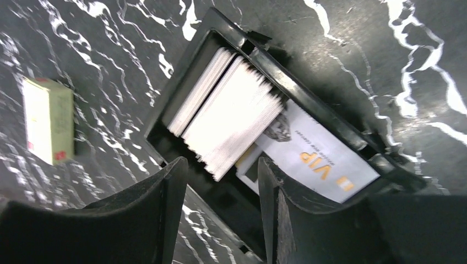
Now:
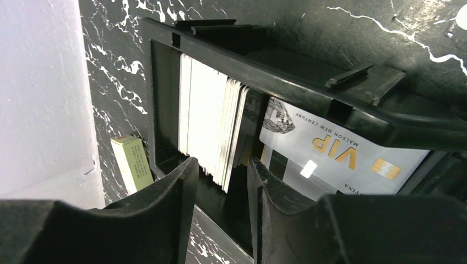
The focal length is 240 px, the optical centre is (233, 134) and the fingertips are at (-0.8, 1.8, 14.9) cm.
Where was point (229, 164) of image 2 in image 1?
[230, 158]
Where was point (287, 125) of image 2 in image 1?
[284, 136]
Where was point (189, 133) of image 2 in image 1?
[194, 120]
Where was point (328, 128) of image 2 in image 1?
[317, 148]
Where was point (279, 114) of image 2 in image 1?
[281, 126]
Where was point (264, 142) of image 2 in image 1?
[256, 143]
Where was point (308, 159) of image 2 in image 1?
[291, 166]
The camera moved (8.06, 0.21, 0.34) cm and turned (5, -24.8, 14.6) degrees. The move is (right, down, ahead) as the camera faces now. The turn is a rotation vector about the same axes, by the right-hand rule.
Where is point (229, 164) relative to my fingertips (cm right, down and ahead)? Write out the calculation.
Match in image 1: (230, 158)
Lens distortion: small
Corrected for the turn = (230, 158) rotated by (-5, 24.8, -14.6) degrees = (350, 169)
Parallax in x = 350 - 229 = 121 px
Pixels from centre = 350 - 233 = 117 px
Depth = (focal length × move right - pixels from centre × move ahead) / parallax = (240 × 8.06 - 117 × 0.34) / 121 = (1934.4 - 39.78) / 121 = 1894.62 / 121 = 15.7 cm
Right of the camera = (x - centre x) × depth / focal length = (229 - 233) × 15.7 / 240 = -0.3 cm
Down from the camera = (y - centre y) × depth / focal length = (164 - 134) × 15.7 / 240 = 2.0 cm
From the fingertips = (right, down, depth) - fingertips = (-0.3, 2.0, 15.7) - (-0.8, 1.8, 14.9) = (0.5, 0.2, 0.8) cm
Would the fingertips close on that exact spot? yes
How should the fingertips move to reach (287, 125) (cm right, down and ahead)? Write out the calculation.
Match in image 1: (284, 136)
Lens distortion: small
Corrected for the turn = (284, 136) rotated by (-5, 24.8, -14.6) degrees = (413, 129)
Parallax in x = 413 - 287 = 126 px
Pixels from centre = 413 - 233 = 180 px
Depth = (focal length × move right - pixels from centre × move ahead) / parallax = (240 × 8.06 - 180 × 0.34) / 126 = (1934.4 - 61.2) / 126 = 1873.2 / 126 = 14.9 cm
Right of the camera = (x - centre x) × depth / focal length = (287 - 233) × 14.9 / 240 = 3.4 cm
Down from the camera = (y - centre y) × depth / focal length = (125 - 134) × 14.9 / 240 = -0.6 cm
From the fingertips = (right, down, depth) - fingertips = (3.4, -0.6, 14.9) - (-0.8, 1.8, 14.9) = (4.2, -2.4, 0.0) cm
Would the fingertips close on that exact spot? no
